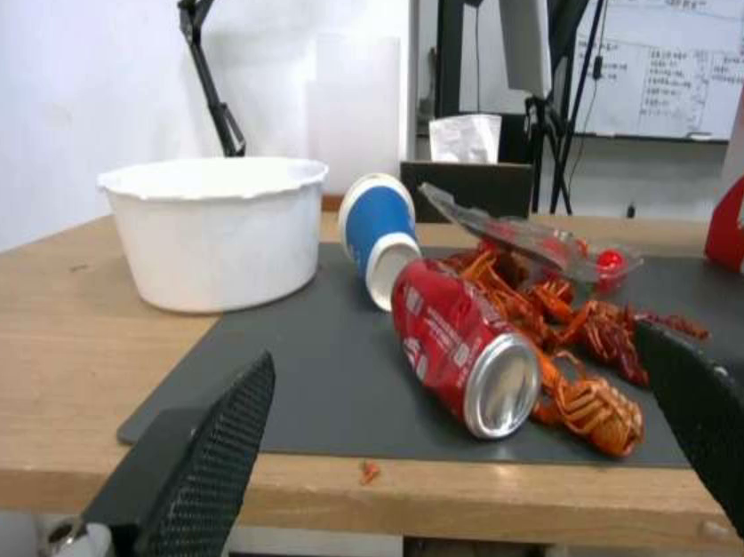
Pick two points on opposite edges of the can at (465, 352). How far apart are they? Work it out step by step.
Real size ≈ 13.9 cm
Edges: (395, 283), (528, 415)
Apparent size = sqrt((528 - 395)^2 + (415 - 283)^2) = 187 px
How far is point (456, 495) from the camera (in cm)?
23.9
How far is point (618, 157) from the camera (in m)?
2.79
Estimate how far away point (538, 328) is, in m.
0.35
